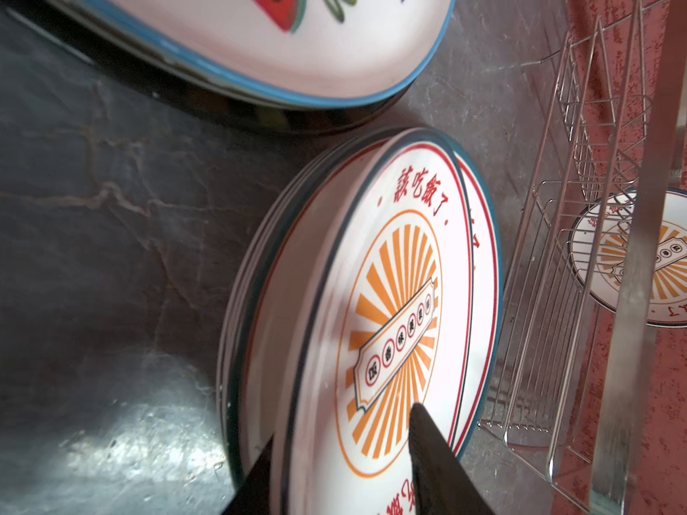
[INFO] lens-to-spot at pixel (28, 49) distance: 3.2 inches.
[INFO] camera-nearest of the spot at pixel (441, 120) and the spot at pixel (685, 245): The spot at pixel (441, 120).
[INFO] the spot at pixel (60, 466) depth from viewpoint: 3.7 inches.
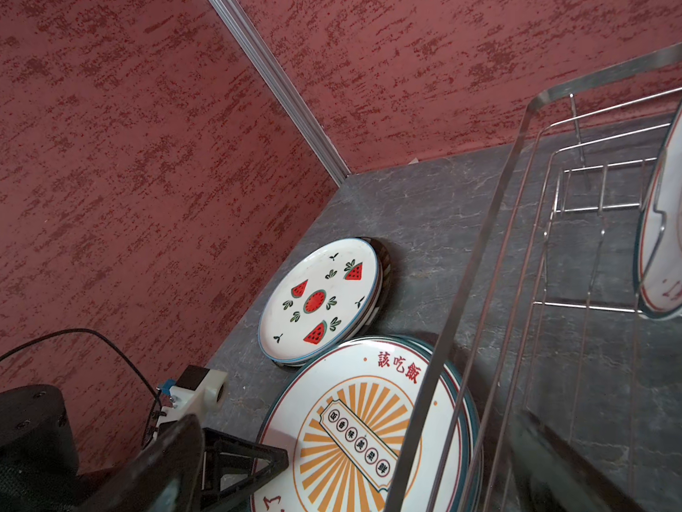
[INFO] lens-to-spot at pixel (613, 143) distance: 14.4 inches.
[INFO] camera-nearest of the spot at pixel (400, 132) and the spot at pixel (664, 243): The spot at pixel (664, 243).
[INFO] the spot at pixel (584, 189) depth from viewpoint: 13.8 inches.
